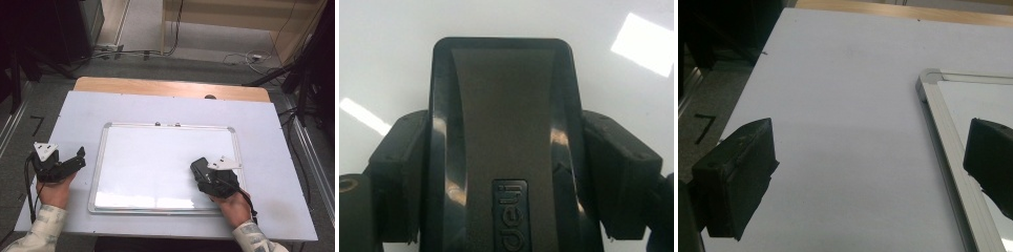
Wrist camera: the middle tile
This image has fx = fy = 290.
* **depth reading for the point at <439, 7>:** 6.5 inches
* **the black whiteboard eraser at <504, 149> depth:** 3.2 inches
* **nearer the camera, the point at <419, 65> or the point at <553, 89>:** The point at <553, 89>
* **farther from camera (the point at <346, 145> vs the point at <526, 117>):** The point at <346, 145>
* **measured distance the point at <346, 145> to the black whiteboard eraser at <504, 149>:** 3.1 inches
